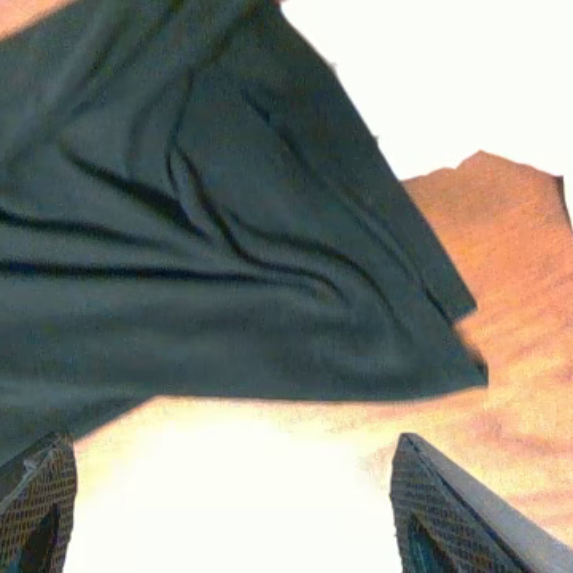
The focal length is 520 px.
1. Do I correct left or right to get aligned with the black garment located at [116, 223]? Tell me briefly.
Left for the black garment located at [116, 223].
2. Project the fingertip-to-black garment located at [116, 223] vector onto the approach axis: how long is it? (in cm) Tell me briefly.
25.9 centimeters forward.
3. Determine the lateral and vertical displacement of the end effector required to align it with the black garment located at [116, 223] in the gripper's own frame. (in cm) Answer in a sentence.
Move 8.0 centimeters left and 3.5 centimeters down.
